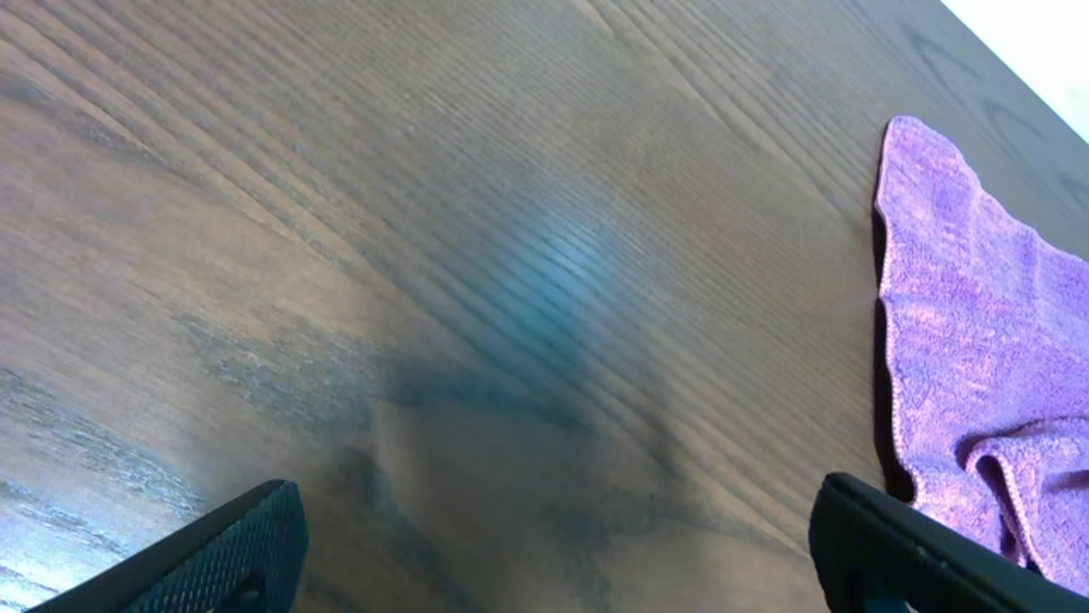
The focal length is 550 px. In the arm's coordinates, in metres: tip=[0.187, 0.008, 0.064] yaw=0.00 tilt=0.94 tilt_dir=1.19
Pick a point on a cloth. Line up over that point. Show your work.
Cloth: pixel (970, 332)
Going straight down, the gripper lands at: (422, 515)
Error right in the picture ~ 0.314 m
Error up in the picture ~ 0.105 m
Picture right, in the arm's axes = (cos(yaw), sin(yaw)) = (cos(0.00), sin(0.00)) = (1.000, 0.000)
Picture up, in the arm's axes = (-sin(yaw), cos(yaw)) = (0.000, 1.000)
Move = error right * picture right + error up * picture up = 0.314 * (1.000, 0.000) + 0.105 * (0.000, 1.000) = (0.314, 0.105) m
Target = tip + move = (0.187, 0.008) + (0.314, 0.105) = (0.501, 0.113) m
Distance to move = sqrt(0.314**2 + 0.105**2) = 0.331 m
Lined up before moving (within 0.02 m)? 0.331 >= 0.02, so no
